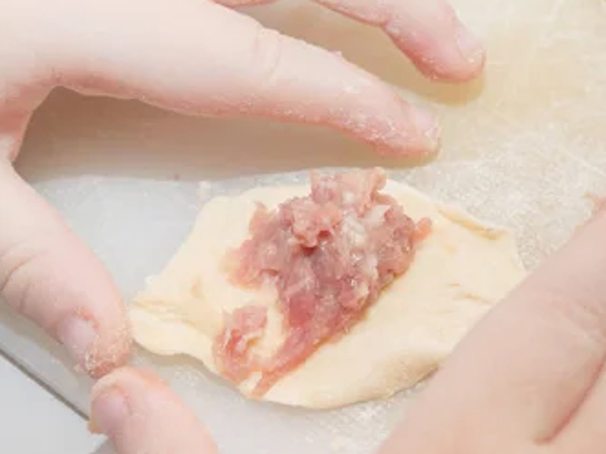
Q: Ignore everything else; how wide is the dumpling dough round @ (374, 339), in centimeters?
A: 4.6
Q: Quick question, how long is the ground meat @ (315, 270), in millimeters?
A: 52
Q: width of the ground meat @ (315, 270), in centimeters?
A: 2.9
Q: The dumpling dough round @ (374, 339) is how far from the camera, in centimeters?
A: 32.5
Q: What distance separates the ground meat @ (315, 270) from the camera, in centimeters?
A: 32.4
